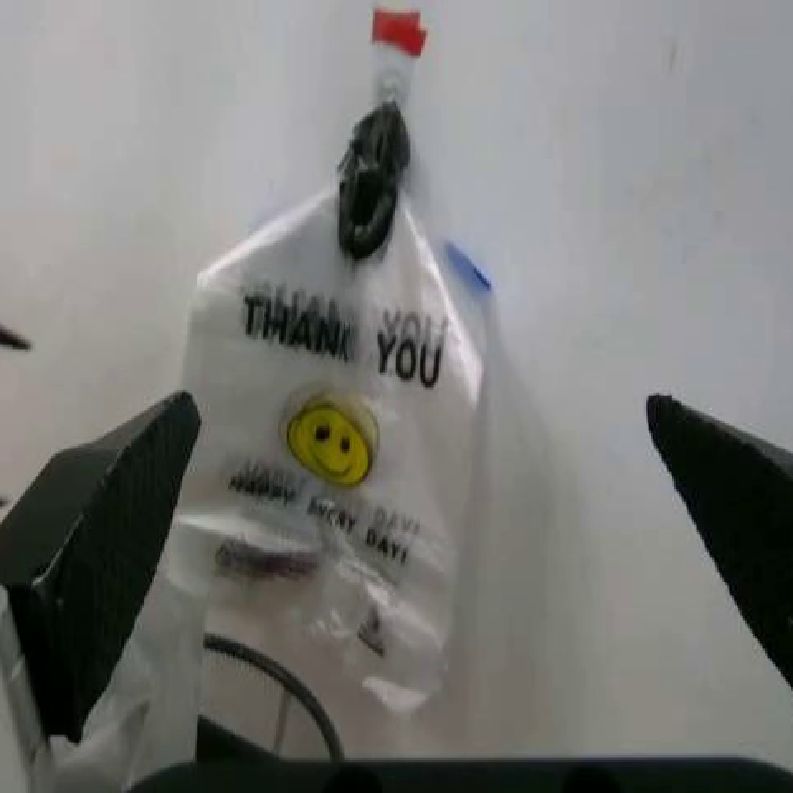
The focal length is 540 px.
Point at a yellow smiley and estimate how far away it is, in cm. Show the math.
Position in the image: (332, 430)
Edges: (296, 416), (373, 462)
Span in the image = √((373 − 296)² + (462 − 416)²) = 90 px
Actual span ≈ 9.8 cm
Distance = focal length × actual span / span in the image = 540 × 9.8 / 90 = 58.8 cm
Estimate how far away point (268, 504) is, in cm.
59.4
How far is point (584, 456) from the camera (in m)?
0.522
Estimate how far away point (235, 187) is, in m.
0.631
